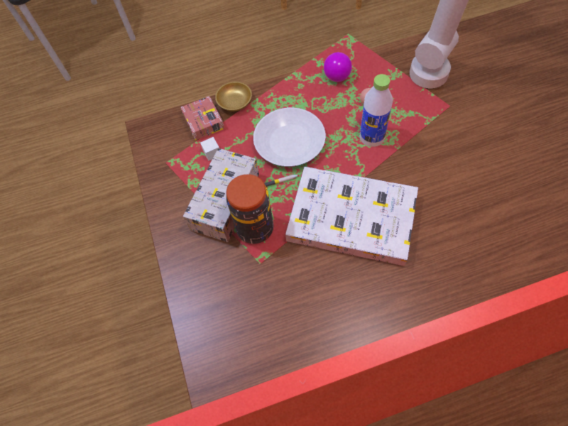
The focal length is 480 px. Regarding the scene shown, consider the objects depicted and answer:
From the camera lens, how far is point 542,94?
43.71 inches

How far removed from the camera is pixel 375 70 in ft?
3.841

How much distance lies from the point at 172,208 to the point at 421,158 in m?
0.547

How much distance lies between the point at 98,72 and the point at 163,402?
1.595 meters

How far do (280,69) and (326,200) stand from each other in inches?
58.23

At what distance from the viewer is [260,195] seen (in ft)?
2.791

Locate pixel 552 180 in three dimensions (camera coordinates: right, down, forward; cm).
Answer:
(55.8, -6.7, 100.5)

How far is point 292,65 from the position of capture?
2305 millimetres

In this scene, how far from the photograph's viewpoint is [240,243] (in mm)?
978

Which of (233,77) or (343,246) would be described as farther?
(233,77)

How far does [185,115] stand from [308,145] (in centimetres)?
29.0

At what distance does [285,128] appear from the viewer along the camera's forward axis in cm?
109.9

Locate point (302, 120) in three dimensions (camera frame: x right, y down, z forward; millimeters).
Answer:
(41, -211, 1098)

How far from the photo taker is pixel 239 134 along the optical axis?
43.46 inches

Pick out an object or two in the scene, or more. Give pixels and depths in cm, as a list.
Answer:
- box (212,194): 96.1 cm
- book (353,216): 95.5 cm
- bottle (376,112): 96.6 cm
- plate (289,136): 108.8 cm

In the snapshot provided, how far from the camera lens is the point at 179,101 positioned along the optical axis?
223.9 centimetres

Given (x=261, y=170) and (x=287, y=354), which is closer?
(x=287, y=354)

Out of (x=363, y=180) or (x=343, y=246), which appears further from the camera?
(x=363, y=180)
